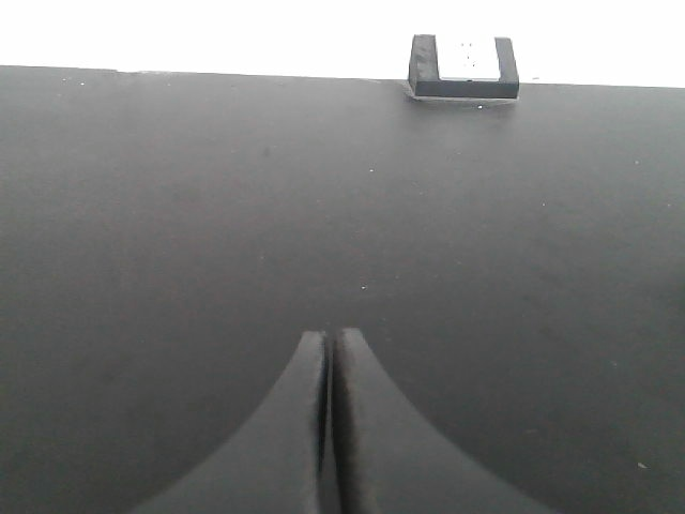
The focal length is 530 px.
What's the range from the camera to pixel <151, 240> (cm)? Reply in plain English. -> It's roughly 41.2 centimetres from the lens.
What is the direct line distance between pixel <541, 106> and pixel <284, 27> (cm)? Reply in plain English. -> Close to 39.0 centimetres.
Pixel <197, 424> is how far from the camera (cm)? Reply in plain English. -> It's roughly 26.8 centimetres from the lens.
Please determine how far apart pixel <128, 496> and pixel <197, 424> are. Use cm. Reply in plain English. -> That's roughly 4.5 centimetres.
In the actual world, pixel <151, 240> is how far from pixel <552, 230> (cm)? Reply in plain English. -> Somewhere around 33.0 centimetres.
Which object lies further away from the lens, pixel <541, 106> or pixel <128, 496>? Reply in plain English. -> Pixel <541, 106> sits farther back.
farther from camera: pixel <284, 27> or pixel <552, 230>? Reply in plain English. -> That would be pixel <284, 27>.
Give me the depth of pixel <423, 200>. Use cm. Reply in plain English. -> 48.6 centimetres from the camera.
